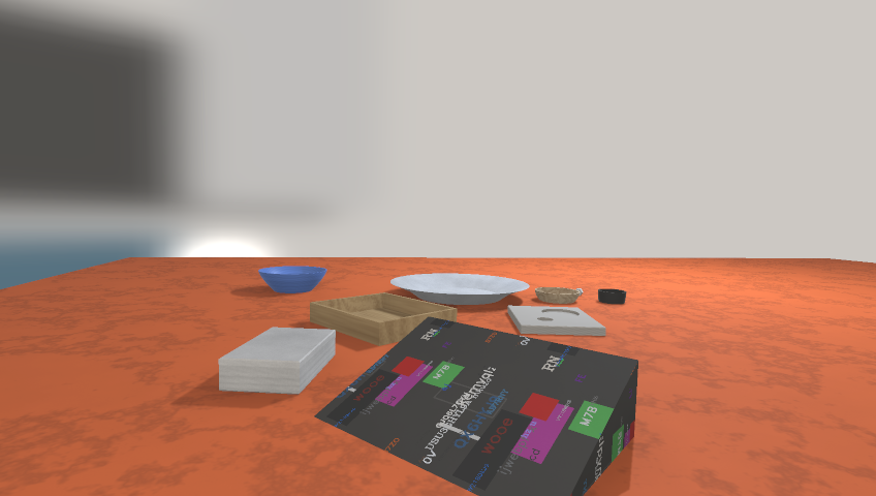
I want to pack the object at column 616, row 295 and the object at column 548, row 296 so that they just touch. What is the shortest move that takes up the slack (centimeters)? 2.6
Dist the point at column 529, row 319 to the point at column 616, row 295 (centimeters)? 19.5
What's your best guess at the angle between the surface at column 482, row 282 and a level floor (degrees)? 23
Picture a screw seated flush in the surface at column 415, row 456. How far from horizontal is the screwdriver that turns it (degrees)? 67
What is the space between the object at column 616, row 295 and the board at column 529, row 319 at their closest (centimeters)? 9.2
